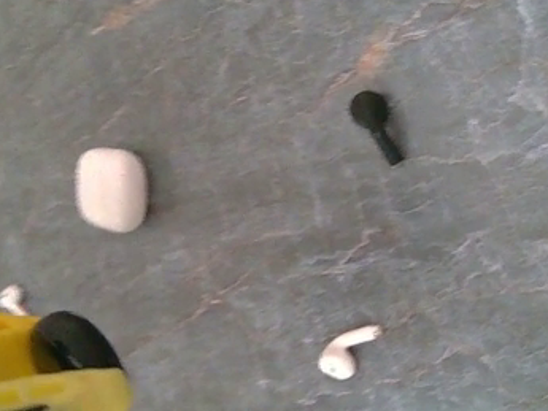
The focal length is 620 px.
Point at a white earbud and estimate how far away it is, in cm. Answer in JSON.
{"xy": [337, 361], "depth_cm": 27.3}
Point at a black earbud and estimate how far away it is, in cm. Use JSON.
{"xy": [375, 124], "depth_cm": 24.8}
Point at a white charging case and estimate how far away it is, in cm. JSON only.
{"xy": [113, 188], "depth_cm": 33.0}
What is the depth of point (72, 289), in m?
0.401
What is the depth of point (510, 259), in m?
0.231
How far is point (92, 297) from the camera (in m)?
0.389
